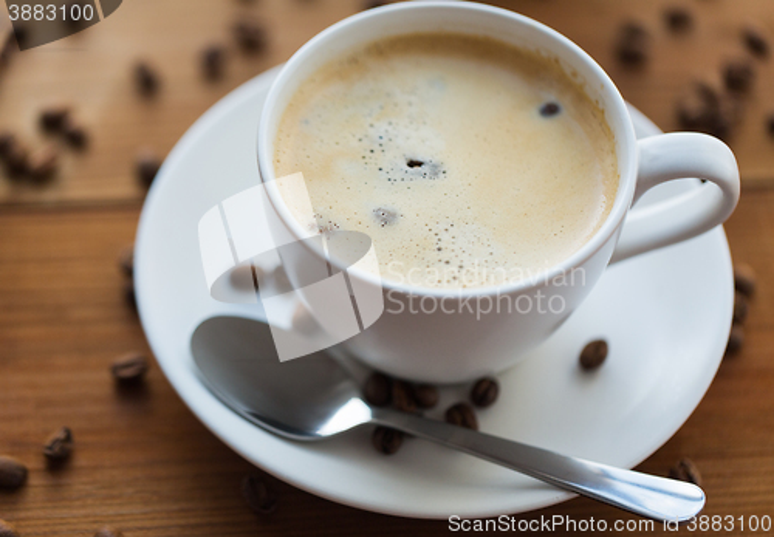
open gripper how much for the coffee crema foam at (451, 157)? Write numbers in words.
three inches

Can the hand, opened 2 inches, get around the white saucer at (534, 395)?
no

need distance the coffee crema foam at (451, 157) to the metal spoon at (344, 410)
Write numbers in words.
three inches

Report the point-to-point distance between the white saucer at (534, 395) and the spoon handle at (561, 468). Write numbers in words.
one inch

